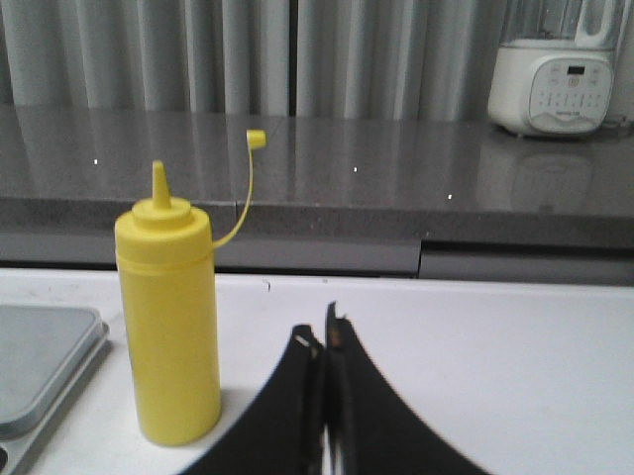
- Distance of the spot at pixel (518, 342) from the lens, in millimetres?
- 479 mm
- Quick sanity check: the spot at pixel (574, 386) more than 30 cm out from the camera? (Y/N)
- Y
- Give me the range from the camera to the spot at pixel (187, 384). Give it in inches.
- 13.6 in
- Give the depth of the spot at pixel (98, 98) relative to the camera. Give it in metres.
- 1.102 m
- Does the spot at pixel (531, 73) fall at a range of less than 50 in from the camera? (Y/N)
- Y
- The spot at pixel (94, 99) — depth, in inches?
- 43.3 in
